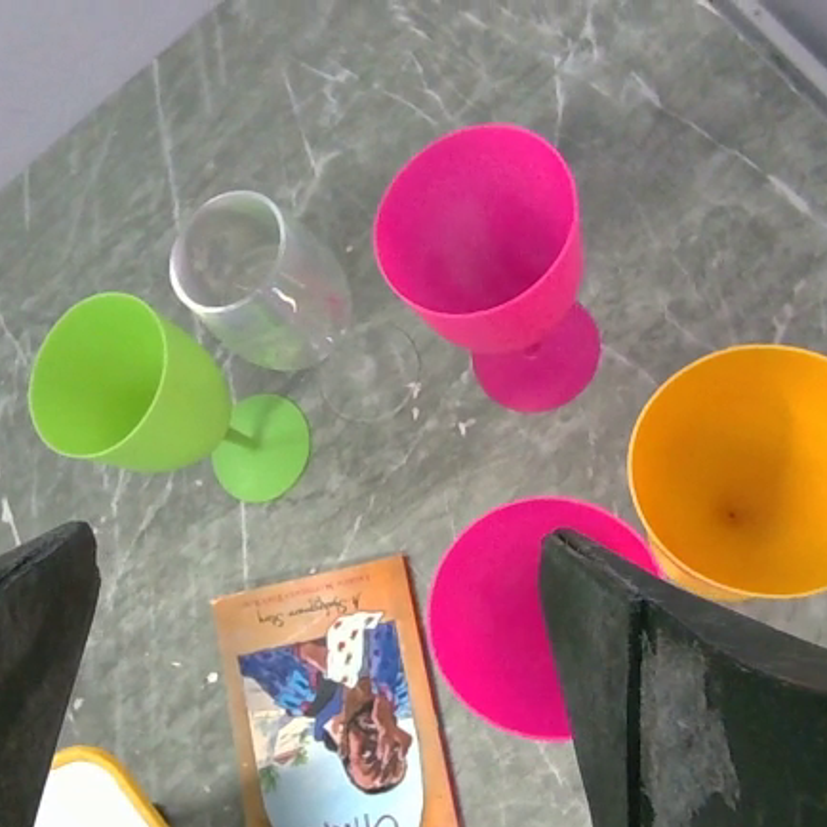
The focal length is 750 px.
The distance from the fingertips to the pink bowl at [477, 227] is 9.7 in.
The green goblet at [126, 391] sits 11.7 in from the gripper's fingertips.
